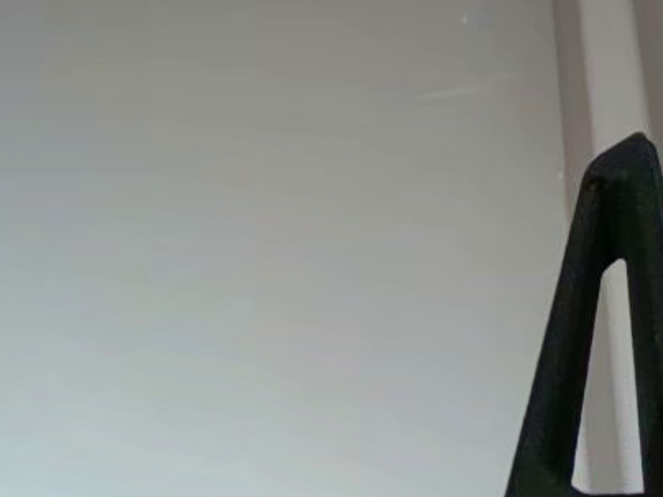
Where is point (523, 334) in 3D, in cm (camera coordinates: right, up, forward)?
(5.6, -2.5, 30.3)

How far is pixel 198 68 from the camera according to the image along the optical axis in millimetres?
380

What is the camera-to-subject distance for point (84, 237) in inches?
13.56

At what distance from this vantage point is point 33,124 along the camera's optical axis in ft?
1.224

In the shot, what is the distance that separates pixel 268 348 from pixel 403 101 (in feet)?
0.328

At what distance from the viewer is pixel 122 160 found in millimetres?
360

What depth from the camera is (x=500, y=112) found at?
353 mm

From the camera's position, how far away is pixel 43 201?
355 mm

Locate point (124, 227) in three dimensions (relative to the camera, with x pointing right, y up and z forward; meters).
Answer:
(-0.060, 0.007, 0.345)

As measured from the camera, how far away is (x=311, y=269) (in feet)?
1.071

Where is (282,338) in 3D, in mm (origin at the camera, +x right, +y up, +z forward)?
(-12, -25, 315)

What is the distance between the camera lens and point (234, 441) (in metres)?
0.299

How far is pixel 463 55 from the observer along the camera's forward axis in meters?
0.370
